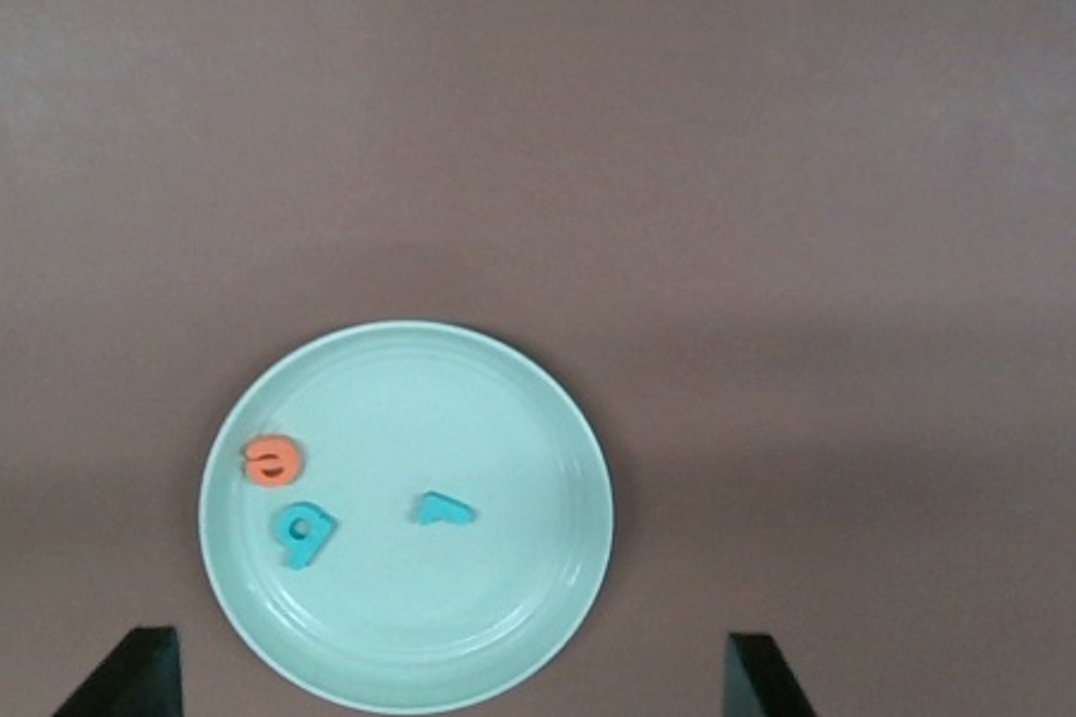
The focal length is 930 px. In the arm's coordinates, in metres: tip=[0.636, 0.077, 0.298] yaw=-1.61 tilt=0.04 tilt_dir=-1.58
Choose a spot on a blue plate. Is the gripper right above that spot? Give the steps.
Blue plate: at (412, 574)
Going straight down, the gripper lands at: (473, 370)
Error right in the image ≈ -0.032 m
Error up in the image ≈ -0.106 m
Image right, in the arm's axes = (cos(yaw), sin(yaw)) = (cos(-1.61), sin(-1.61)) = (-0.039, -0.999)
Image up, in the arm's axes = (-sin(yaw), cos(yaw)) = (0.999, -0.039)
Move = error right × image right + error up × image up = -0.032 × (-0.039, -0.999) + (-0.106) × (0.999, -0.039) = (-0.105, 0.036) m
Target = tip + move = (0.636, 0.077) + (-0.105, 0.036) = (0.531, 0.113) m
Length of the move = √((-0.105)² + 0.036²) = 0.111 m
Lined up (within 0.02 m)? 0.111 ≥ 0.02, so no
